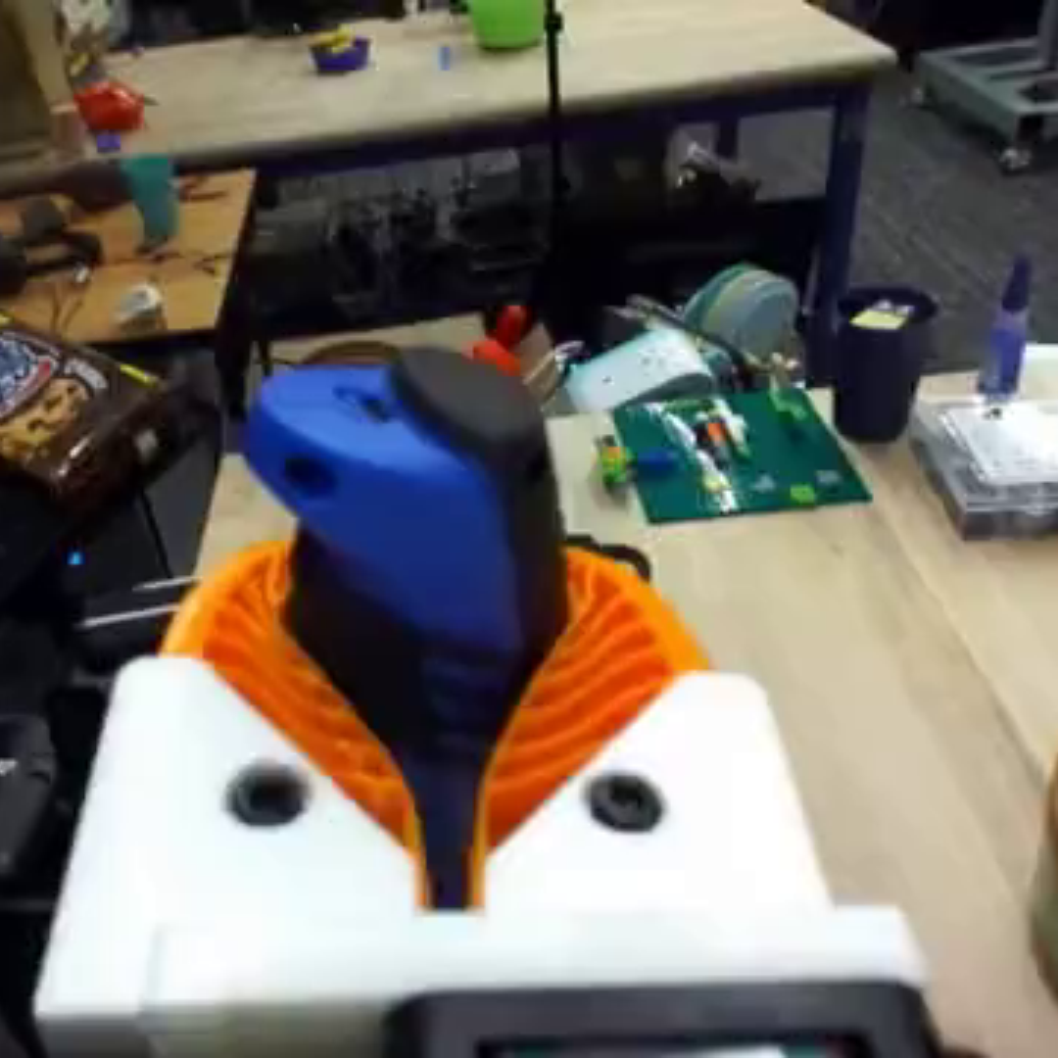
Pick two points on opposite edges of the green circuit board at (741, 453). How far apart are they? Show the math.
Actual span: about 16.3 cm
Endpoints: (634, 465), (839, 443)
Span in the image = sqrt((839 - 634)^2 + (465 - 443)^2) = 206 px
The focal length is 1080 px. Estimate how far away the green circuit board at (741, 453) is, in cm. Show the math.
Depth = focal length * actual span / span in the image = 1080 * 16.3 / 206 = 85.5 cm
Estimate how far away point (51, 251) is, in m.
1.65
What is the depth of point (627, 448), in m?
0.90
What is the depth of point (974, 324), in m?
2.70
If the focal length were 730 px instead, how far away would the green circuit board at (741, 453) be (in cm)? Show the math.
Depth = focal length * actual span / span in the image = 730 * 16.3 / 206 = 57.8 cm
